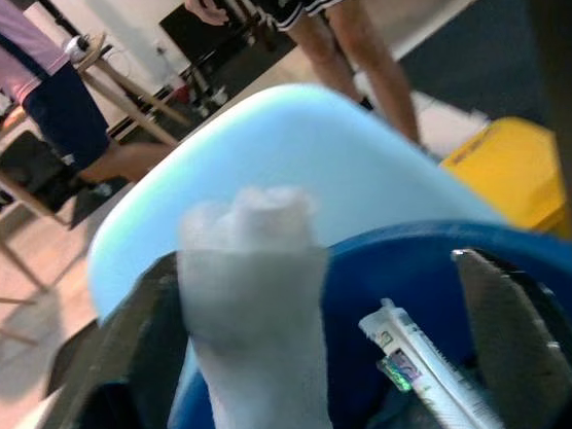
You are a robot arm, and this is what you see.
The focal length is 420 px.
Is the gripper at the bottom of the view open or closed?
Open

how far away is point x=369, y=407 from the camera in this shot
approx. 12.8 in

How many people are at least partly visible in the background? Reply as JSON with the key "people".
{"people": 2}

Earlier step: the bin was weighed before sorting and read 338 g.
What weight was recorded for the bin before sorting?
338 g

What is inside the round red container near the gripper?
The container is blue, not red; a whitish wrapper is inside.

How far into the scene is the small tube-like wrapper at x=425, y=383, counting from the camera?
approx. 10.5 in

